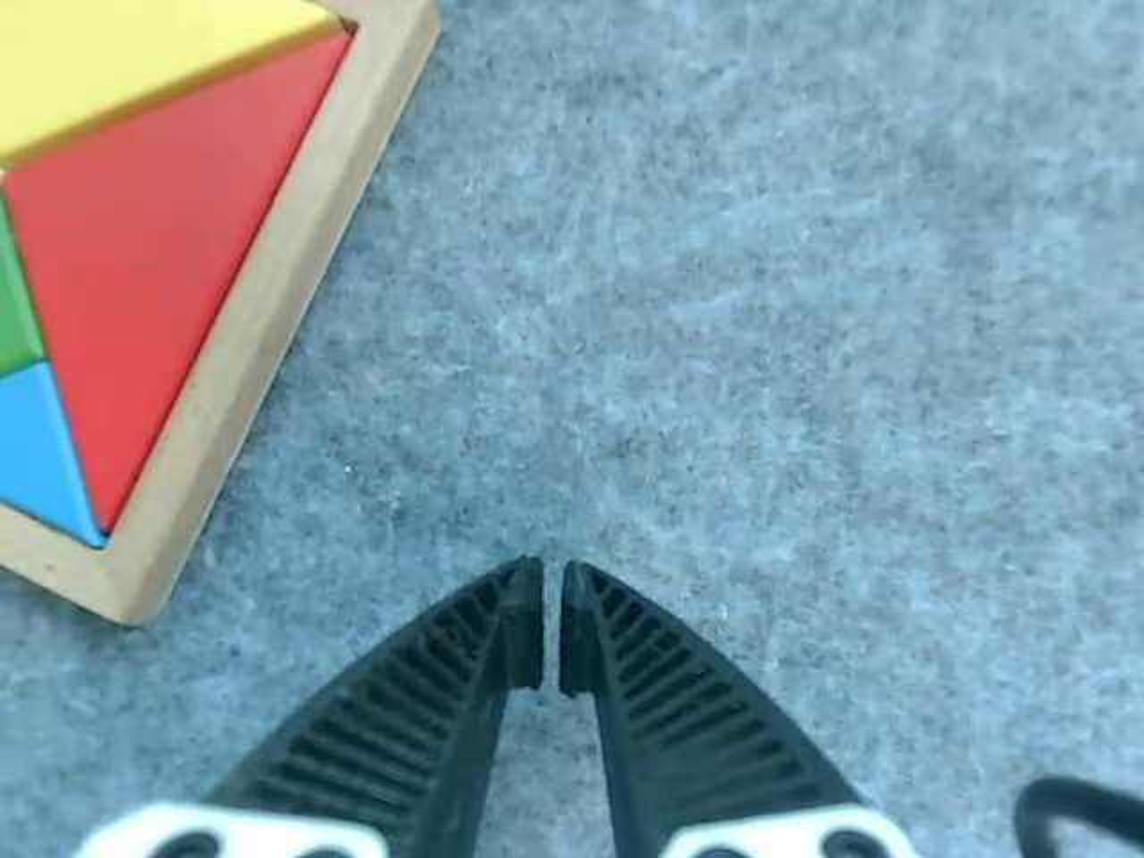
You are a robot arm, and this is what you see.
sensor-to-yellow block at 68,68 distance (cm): 14.5
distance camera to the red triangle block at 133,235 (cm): 14.0
